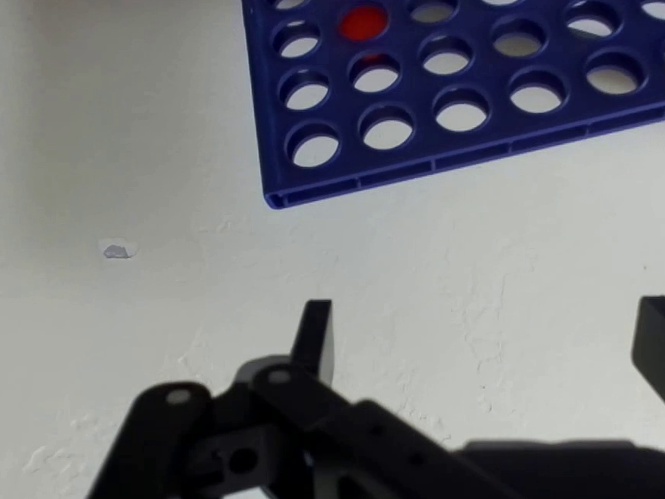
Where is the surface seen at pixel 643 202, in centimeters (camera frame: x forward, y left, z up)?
(58.7, -33.8, 5.2)

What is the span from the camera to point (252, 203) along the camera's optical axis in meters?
0.390

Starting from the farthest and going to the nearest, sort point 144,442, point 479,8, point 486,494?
point 479,8 → point 144,442 → point 486,494

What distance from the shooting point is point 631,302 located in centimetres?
50.9

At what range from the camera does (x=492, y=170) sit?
1.655 feet

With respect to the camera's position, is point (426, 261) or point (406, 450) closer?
point (406, 450)

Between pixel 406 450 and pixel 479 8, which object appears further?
pixel 479 8

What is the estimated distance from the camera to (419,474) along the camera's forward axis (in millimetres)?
80

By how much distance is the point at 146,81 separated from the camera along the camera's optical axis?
15.46 inches

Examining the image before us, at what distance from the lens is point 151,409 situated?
104mm

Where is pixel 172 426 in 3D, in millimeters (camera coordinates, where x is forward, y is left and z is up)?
(99, 27, -30)

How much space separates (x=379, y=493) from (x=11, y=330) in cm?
28.3

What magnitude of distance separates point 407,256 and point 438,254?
2.9 cm

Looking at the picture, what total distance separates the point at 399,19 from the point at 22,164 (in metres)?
0.229

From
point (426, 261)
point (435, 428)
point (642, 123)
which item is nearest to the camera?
point (642, 123)

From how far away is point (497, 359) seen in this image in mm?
419

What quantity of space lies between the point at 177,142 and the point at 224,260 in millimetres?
88

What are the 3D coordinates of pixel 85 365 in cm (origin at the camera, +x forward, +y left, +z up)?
(31.2, 13.0, -6.1)

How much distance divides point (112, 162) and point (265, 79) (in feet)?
0.447

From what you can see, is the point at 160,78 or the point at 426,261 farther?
the point at 426,261

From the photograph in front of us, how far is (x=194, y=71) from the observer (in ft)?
1.347

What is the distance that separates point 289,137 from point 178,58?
0.187 meters

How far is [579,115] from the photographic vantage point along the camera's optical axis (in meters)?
0.236
